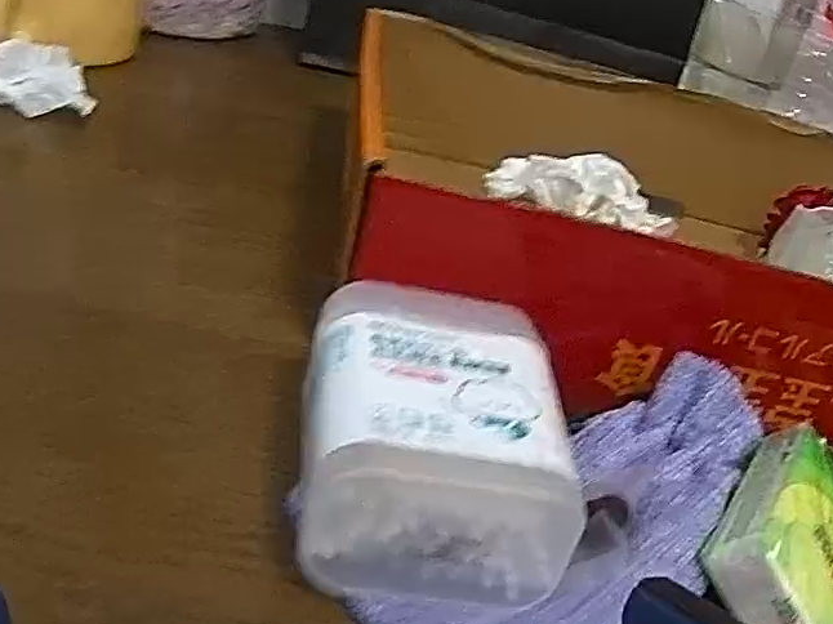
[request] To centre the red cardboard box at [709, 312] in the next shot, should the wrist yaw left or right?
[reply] Right
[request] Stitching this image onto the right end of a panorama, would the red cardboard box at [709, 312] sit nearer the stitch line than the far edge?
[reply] No
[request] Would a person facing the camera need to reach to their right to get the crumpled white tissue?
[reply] No
